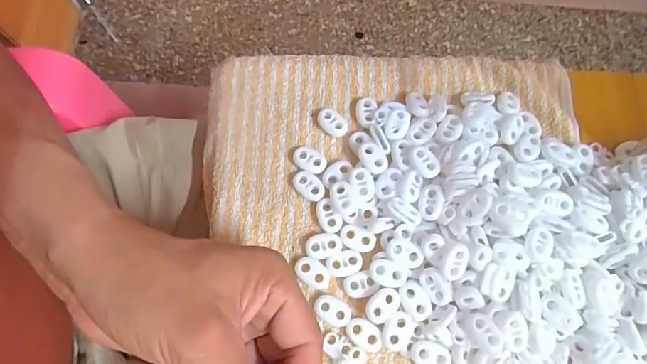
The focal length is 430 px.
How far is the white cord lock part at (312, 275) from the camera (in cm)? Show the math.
Edge pixels: (296, 273), (329, 273)
Real span: about 2.1 cm
Span in pixels = 329 - 296 = 33 px
Distance from the camera = focal length * real span / span in pixels = 430 * 2.1 / 33 = 27.4 cm
